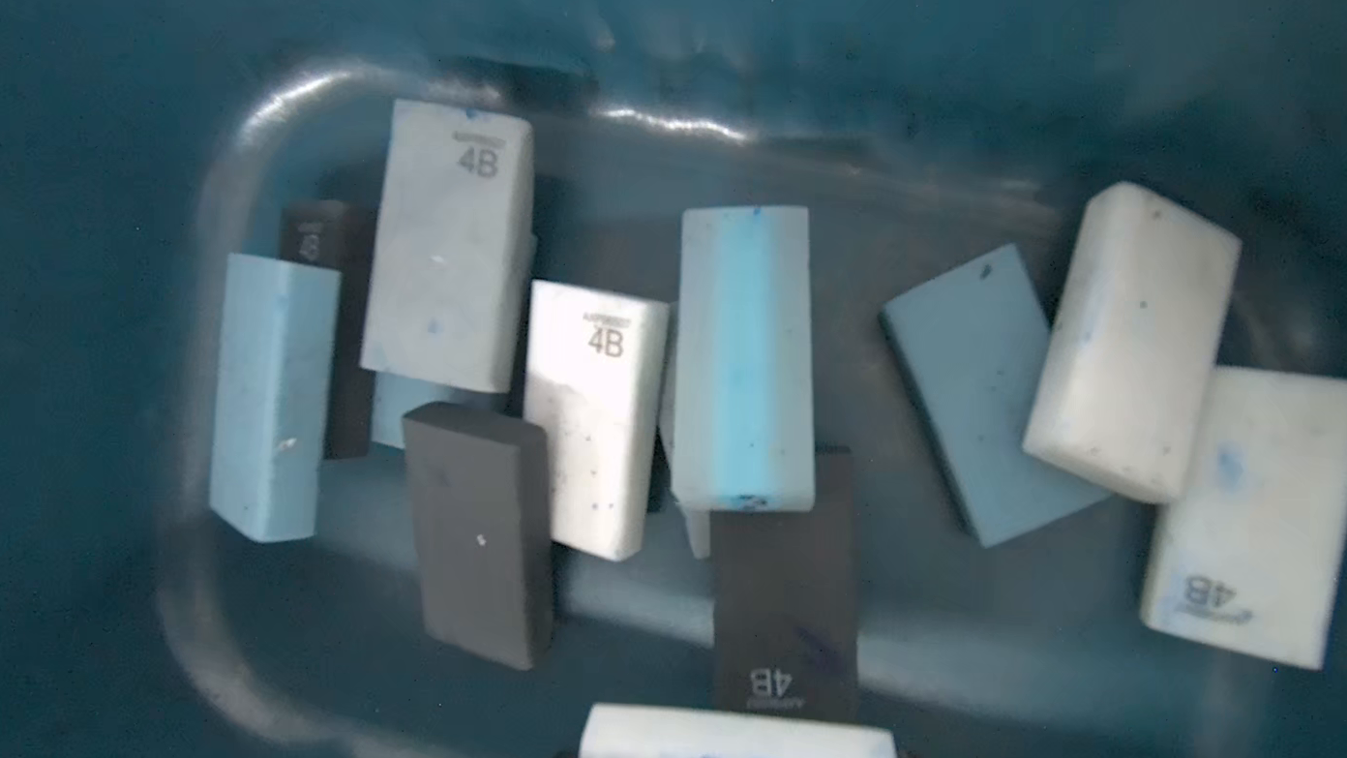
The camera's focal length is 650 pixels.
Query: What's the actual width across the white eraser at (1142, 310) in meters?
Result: 0.028 metres
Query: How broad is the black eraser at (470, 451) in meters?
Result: 0.025 metres
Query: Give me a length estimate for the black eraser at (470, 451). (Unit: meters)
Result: 0.045 metres
